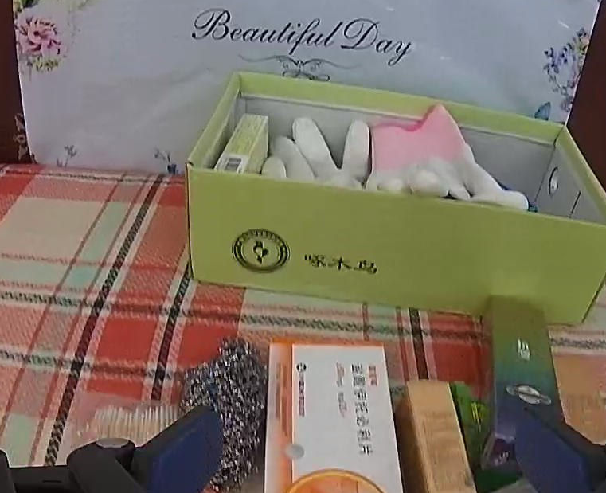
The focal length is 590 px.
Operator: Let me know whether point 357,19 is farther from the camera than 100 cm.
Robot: no
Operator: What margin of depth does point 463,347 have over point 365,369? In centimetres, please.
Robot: 4.8 cm
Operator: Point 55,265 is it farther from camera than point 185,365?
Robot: yes
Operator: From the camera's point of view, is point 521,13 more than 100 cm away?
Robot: no
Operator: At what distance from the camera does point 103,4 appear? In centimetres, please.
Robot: 42.5 cm
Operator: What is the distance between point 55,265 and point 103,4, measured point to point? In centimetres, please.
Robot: 20.7 cm
